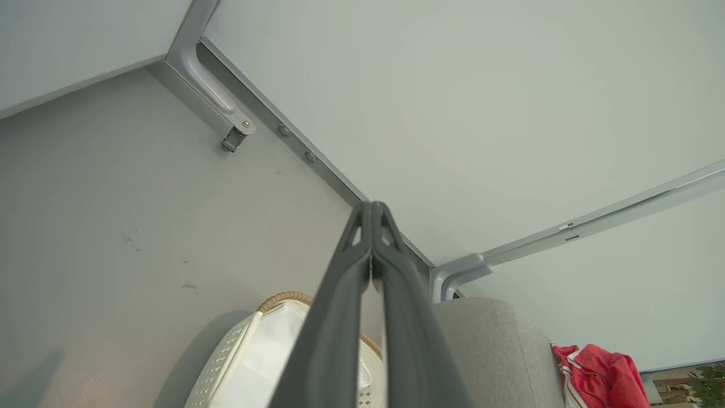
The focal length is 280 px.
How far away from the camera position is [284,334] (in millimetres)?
445

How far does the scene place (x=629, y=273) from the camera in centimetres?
79.5

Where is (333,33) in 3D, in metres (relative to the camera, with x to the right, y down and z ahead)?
(-0.060, -0.380, 0.565)

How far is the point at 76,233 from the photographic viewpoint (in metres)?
0.332

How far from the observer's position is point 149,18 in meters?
0.397

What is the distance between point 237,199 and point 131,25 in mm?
305

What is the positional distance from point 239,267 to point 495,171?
618mm

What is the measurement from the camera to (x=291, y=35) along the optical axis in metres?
0.586

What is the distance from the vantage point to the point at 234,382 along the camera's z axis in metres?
0.382

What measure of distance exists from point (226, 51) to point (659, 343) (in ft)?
5.637

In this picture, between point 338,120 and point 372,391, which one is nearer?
point 372,391

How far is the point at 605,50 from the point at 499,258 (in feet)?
1.868

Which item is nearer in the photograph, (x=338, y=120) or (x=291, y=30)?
(x=291, y=30)

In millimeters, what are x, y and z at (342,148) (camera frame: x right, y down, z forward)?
(-54, -183, 740)

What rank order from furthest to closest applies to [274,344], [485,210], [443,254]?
[443,254] → [485,210] → [274,344]

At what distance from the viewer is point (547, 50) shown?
0.506 m

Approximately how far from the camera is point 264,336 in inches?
16.80

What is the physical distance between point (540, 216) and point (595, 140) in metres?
0.227

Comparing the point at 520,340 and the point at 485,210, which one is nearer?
the point at 520,340

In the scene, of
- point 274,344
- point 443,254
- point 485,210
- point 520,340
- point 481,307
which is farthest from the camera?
point 443,254

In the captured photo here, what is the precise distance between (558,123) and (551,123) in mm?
14

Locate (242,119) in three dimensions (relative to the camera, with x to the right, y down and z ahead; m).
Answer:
(-0.249, -0.201, 0.570)

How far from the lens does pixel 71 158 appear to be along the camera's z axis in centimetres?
35.2
